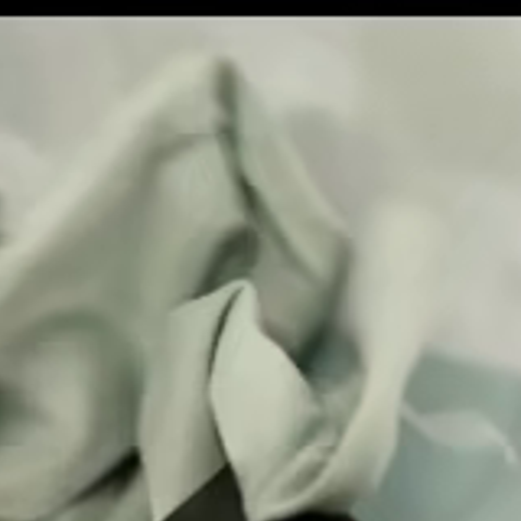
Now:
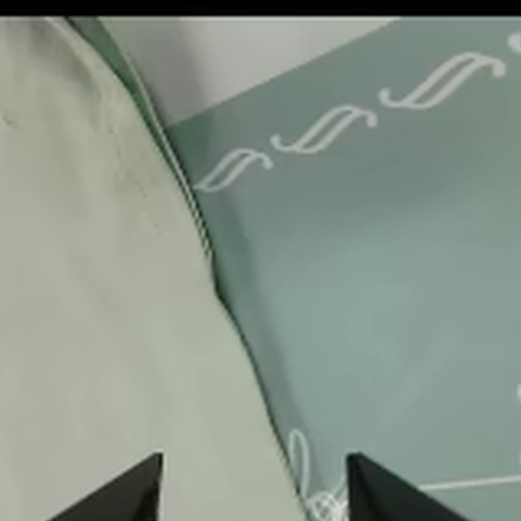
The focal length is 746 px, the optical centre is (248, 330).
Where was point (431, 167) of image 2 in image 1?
out of view
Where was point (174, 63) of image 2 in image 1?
out of view
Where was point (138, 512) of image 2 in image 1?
on the gripper
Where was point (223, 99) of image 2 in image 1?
out of view
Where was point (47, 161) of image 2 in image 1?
out of view
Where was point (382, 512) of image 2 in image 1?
on the gripper
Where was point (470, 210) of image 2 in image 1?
out of view
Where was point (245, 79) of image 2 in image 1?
out of view
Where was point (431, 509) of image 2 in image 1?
on the gripper
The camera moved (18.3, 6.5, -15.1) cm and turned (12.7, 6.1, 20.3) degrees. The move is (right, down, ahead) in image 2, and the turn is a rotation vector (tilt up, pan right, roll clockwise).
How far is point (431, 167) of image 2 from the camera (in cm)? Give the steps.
In image 1: out of view, so can't triangulate
Estimated depth: about 21.2 cm
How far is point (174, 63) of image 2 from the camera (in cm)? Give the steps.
In image 1: out of view, so can't triangulate
Estimated depth: about 24.0 cm
